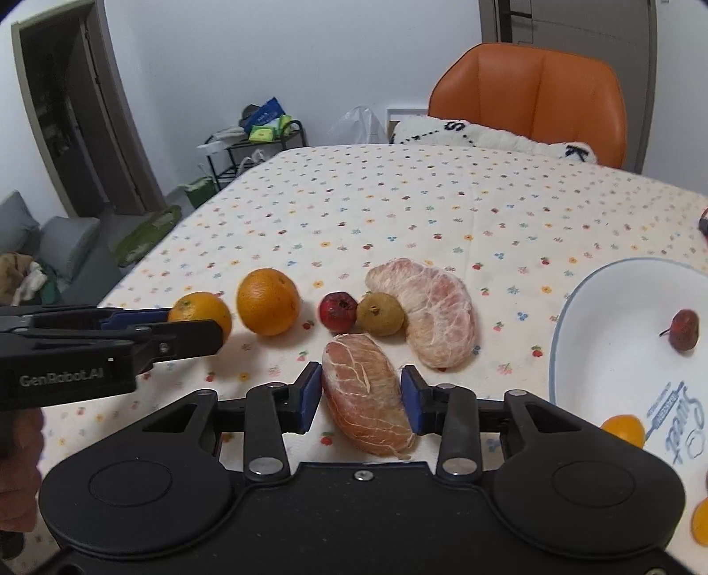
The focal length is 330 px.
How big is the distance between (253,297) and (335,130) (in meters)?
1.464

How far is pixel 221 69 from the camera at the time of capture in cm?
156.6

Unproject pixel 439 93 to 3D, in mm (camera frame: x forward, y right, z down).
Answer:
(674, 179, -475)

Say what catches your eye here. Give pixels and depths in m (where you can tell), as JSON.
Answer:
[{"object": "small red fruit", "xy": [684, 330]}, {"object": "white plate", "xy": [598, 354], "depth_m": 0.145}, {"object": "flowered tablecloth", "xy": [398, 212], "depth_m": 0.297}, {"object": "small orange fruit", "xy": [623, 430]}, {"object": "brownish-green fruit", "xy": [381, 313], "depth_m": 0.183}, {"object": "peeled pomelo segment", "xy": [370, 400], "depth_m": 0.122}]

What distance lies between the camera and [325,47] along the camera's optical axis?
1365 millimetres

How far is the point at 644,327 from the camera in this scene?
0.150m

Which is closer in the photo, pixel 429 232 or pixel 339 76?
pixel 429 232

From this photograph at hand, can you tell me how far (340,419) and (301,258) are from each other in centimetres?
16.7

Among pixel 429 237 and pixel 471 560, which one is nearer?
pixel 471 560

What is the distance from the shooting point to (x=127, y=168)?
2079 mm

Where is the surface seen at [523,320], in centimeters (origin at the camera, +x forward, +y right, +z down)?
(18.8, 9.9, 1.7)

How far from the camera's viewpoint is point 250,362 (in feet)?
0.633

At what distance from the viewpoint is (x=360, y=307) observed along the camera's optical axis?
0.624ft

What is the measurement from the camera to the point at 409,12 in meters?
1.122

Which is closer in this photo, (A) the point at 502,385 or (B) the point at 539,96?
(A) the point at 502,385

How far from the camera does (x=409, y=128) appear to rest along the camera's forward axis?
705mm

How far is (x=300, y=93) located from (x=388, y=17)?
0.670 m

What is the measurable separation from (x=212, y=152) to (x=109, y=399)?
1956mm
